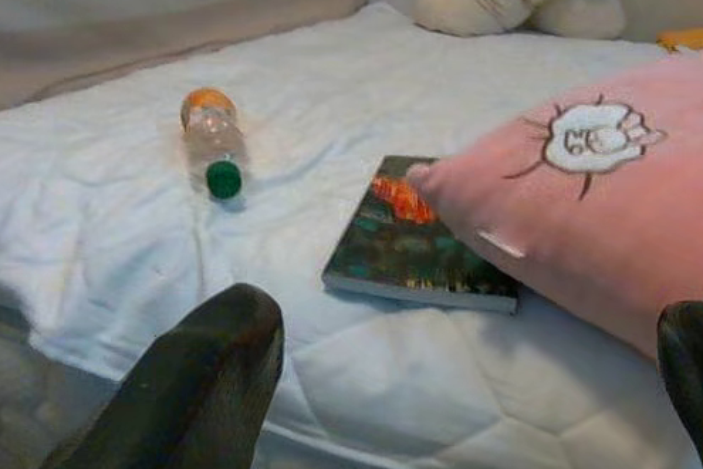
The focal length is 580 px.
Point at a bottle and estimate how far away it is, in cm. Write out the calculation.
Position in the image: (212, 137)
Endpoints: (188, 149), (241, 138)
Apparent size = √((241 - 188)² + (149 - 138)²) = 54 px
Actual size ≈ 5.2 cm
Distance from the camera = focal length · actual size / apparent size = 580 · 5.2 / 54 = 55.9 cm
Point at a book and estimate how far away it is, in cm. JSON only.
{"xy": [395, 253], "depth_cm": 44.1}
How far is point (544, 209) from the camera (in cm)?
33.8
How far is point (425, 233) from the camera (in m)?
0.463
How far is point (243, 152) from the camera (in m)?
0.563
